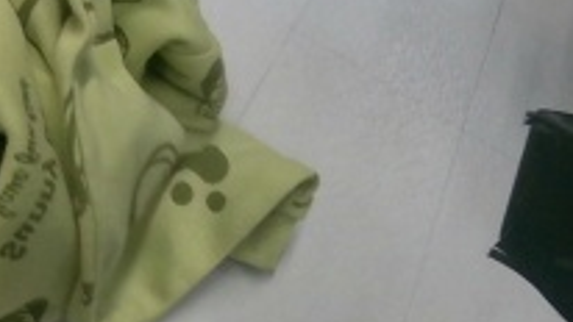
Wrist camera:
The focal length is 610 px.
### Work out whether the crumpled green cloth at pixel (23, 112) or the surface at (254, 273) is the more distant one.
the surface at (254, 273)

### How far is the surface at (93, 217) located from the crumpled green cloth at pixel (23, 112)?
around 0.032 meters

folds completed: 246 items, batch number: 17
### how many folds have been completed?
246 items

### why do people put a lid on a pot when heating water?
it traps the heat so the water boils faster.

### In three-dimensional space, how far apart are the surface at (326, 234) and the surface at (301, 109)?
around 0.059 meters

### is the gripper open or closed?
i can't tell, since only a dark piece that may be part of it shows at the right edge.

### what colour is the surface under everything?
light grey or white

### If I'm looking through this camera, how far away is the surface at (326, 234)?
around 0.241 meters

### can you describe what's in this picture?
a crumpled piece of printed fabric lies on a pale surface on the left, with a dark object poking in from the right edge.

